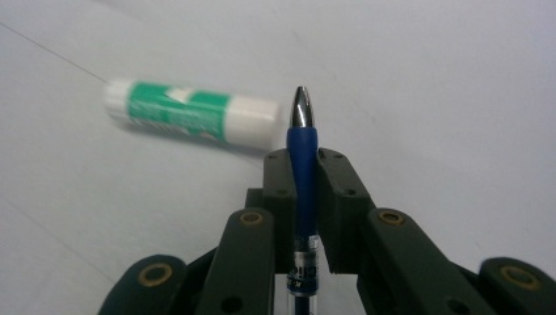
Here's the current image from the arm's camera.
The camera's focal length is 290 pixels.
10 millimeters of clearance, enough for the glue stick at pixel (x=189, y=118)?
No.
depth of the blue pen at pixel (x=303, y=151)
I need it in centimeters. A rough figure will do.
10 centimeters.
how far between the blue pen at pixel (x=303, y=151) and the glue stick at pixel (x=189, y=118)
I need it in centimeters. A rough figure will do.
8 centimeters.
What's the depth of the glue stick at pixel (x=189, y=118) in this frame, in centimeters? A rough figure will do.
15 centimeters.
